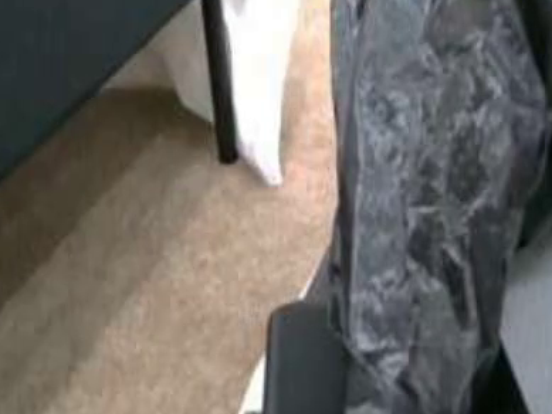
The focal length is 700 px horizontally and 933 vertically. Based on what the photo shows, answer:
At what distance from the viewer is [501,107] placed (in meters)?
0.10

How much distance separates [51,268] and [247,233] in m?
0.22

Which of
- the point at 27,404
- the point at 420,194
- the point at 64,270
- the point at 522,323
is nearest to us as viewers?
the point at 420,194

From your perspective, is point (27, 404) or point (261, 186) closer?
point (27, 404)

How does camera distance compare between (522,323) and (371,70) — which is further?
(522,323)

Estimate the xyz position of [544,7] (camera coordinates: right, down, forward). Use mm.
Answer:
(41, -23, 108)

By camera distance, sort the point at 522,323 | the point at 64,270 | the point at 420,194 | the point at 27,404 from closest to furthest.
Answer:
the point at 420,194, the point at 522,323, the point at 27,404, the point at 64,270

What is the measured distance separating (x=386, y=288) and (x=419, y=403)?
0.044ft

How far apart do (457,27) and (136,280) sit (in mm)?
684

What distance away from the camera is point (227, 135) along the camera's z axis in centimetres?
88.2

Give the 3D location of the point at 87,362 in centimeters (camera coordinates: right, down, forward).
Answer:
(-18.5, 11.6, 68.3)

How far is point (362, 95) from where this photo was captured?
0.360ft

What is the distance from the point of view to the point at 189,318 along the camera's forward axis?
71.1 centimetres

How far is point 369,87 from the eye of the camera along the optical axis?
10.9 centimetres

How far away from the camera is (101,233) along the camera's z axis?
81.9 cm

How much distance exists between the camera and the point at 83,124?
38.84 inches

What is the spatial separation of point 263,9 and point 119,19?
243 mm

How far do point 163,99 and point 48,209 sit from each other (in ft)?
0.75

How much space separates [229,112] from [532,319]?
2.154ft

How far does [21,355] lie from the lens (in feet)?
2.29

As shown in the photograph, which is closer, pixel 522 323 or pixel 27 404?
pixel 522 323

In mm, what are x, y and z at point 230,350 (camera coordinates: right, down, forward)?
(-44, 107, 675)

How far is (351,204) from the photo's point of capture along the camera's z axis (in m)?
0.11
